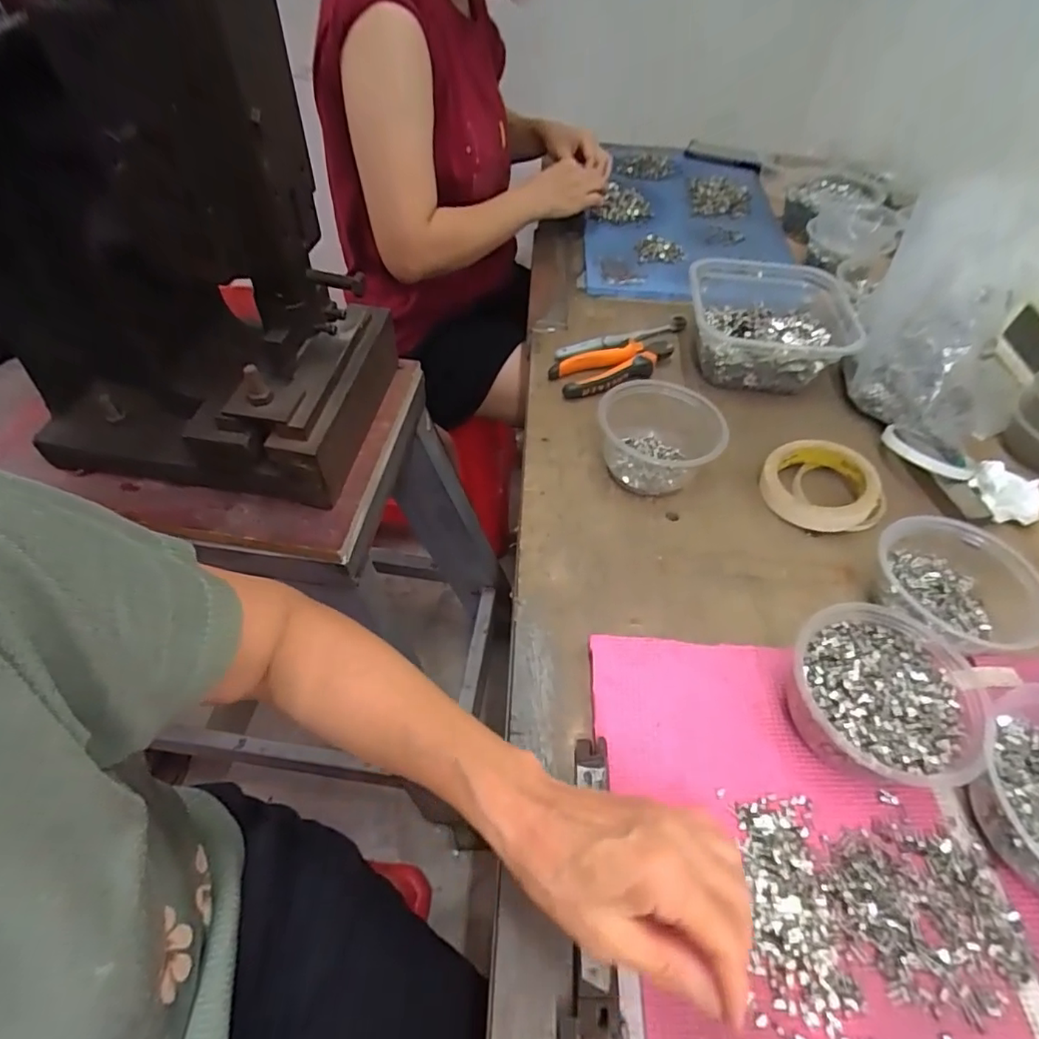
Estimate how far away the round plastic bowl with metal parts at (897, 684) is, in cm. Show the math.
Opposite edges: (785, 695), (985, 695)
True span ≈ 13.3 cm
Span in the image = 985 - 785 = 200 px
Focal length ≈ 570 px
Depth = focal length * true span / span in the image = 570 * 13.3 / 200 = 37.9 cm
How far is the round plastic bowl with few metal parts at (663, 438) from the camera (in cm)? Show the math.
Opposite edges: (600, 438), (729, 438)
True span ≈ 12.2 cm
Span in the image = 729 - 600 = 129 px
Depth = focal length * true span / span in the image = 570 * 12.2 / 129 = 53.9 cm
